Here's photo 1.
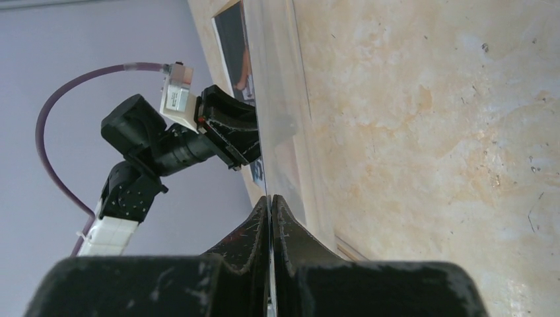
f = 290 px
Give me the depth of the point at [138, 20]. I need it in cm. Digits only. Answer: 79.3
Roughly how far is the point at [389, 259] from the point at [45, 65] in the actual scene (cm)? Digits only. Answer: 89.4
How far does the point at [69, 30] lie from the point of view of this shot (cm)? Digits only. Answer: 73.3
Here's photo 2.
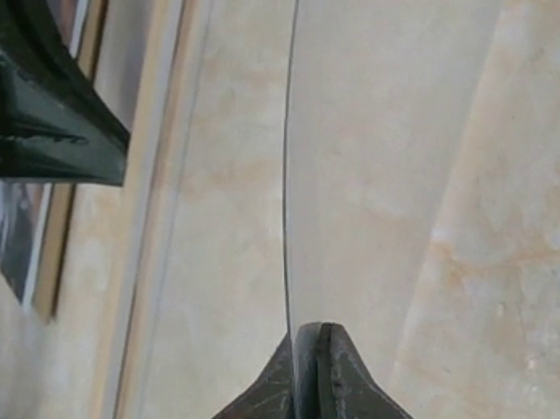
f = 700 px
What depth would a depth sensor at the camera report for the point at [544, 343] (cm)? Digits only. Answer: 17.6
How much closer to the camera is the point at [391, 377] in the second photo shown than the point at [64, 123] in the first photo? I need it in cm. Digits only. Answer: 51.7
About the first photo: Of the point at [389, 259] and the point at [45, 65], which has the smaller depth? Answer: point at [389, 259]
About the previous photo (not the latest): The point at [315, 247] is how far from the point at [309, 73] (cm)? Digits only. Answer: 32.1
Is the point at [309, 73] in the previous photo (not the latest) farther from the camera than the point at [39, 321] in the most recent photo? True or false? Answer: False
